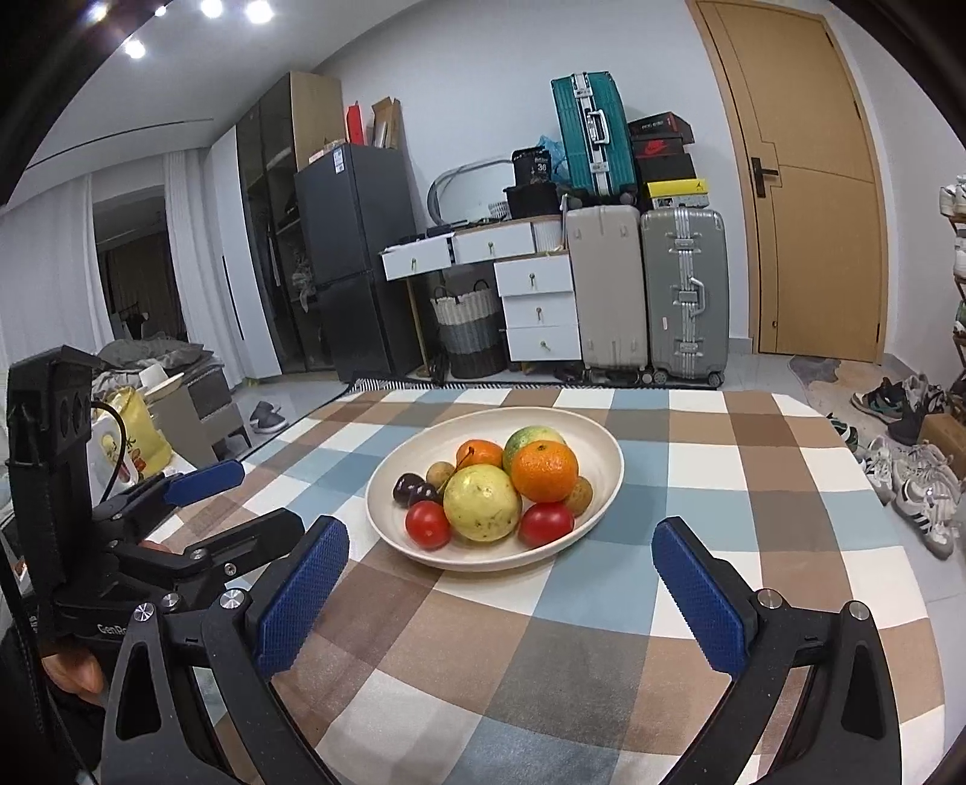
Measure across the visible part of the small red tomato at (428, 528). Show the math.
True size ≈ 3.6 cm
Edge pixels: (418, 502), (436, 548)
Apparent size = √((436 - 418)² + (548 - 502)²) = 49 px
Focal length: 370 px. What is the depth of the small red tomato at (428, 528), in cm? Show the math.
Distance = focal length × true size / apparent size = 370 × 3.6 / 49 = 27.2 cm
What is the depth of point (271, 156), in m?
2.244
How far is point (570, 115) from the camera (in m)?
1.344
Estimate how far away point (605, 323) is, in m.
1.768
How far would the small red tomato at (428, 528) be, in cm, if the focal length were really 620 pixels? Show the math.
Distance = focal length × true size / apparent size = 620 × 3.6 / 49 = 45.6 cm
